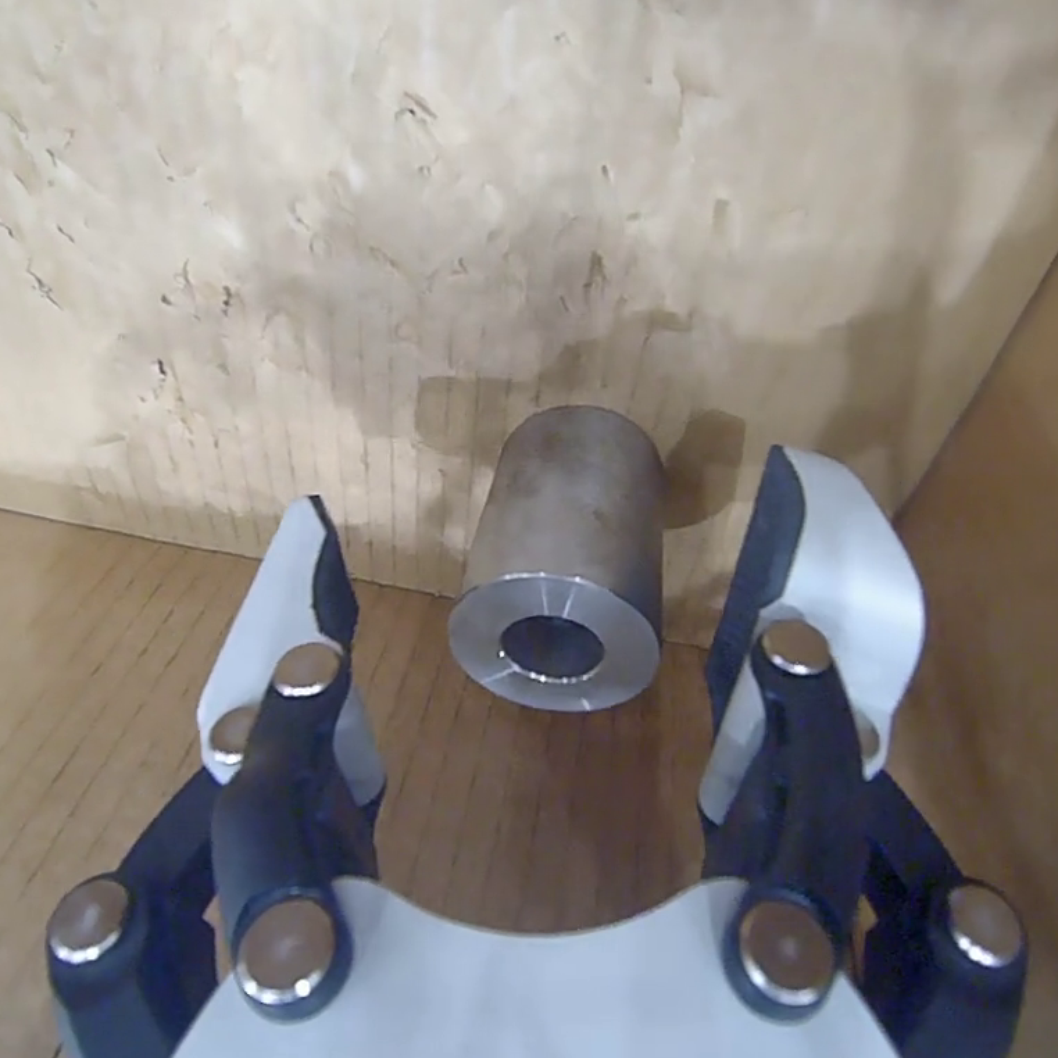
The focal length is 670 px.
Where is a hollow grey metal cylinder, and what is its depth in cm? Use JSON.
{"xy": [565, 564], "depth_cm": 11.8}
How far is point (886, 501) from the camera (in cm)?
15.6
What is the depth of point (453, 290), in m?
0.14
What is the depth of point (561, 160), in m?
0.12
